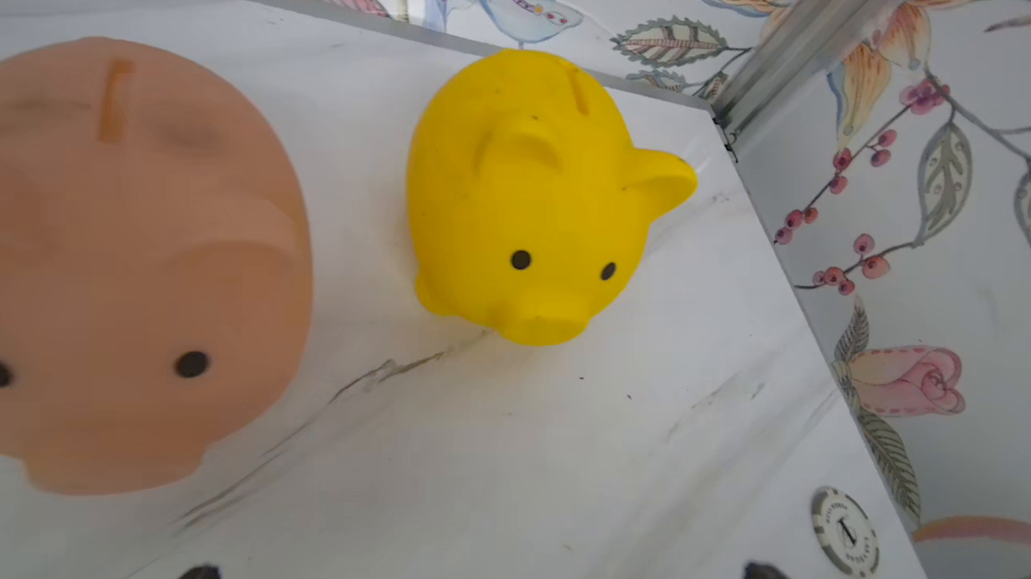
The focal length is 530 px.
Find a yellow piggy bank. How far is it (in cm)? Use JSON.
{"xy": [534, 193], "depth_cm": 18.2}
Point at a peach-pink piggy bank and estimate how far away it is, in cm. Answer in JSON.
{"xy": [87, 238], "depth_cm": 10.9}
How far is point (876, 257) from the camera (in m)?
0.397
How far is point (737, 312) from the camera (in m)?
0.336
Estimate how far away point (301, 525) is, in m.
0.192
